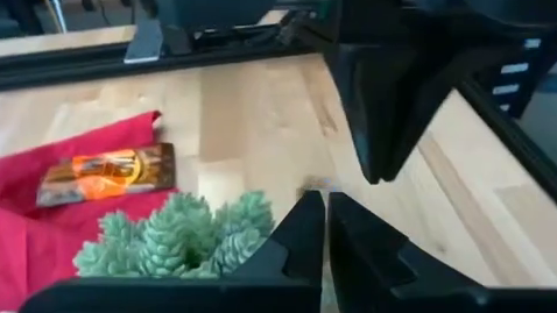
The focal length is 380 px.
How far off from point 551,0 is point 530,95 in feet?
2.410

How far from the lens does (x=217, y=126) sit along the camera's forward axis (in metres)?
0.454

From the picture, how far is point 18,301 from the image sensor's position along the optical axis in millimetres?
273

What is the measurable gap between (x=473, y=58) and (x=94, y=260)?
0.601 ft

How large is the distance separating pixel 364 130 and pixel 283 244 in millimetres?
99

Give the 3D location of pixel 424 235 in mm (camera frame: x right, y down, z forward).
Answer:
(127, 68, 327)

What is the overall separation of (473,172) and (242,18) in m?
0.341

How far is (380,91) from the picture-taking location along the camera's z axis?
14.8 centimetres

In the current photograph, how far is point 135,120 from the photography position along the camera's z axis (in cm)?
43.6

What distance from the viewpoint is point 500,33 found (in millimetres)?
140

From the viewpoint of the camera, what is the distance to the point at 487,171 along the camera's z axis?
0.377m

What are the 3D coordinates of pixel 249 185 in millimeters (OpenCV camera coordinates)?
(-29, 29, 381)

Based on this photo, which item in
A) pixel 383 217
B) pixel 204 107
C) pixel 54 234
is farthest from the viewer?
pixel 204 107

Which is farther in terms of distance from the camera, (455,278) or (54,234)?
(54,234)

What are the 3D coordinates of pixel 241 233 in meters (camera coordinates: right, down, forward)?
(-0.017, 0.036, 0.178)

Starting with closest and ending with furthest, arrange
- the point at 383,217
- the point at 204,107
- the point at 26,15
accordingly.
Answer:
1. the point at 383,217
2. the point at 204,107
3. the point at 26,15

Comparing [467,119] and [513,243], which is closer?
[513,243]

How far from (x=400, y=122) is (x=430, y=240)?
200 millimetres

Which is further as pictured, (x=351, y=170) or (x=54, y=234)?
(x=351, y=170)

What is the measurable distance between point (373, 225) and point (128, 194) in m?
0.329

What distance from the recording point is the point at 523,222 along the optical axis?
1.084 ft

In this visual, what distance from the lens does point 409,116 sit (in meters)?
0.157

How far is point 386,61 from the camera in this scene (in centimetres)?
14.1
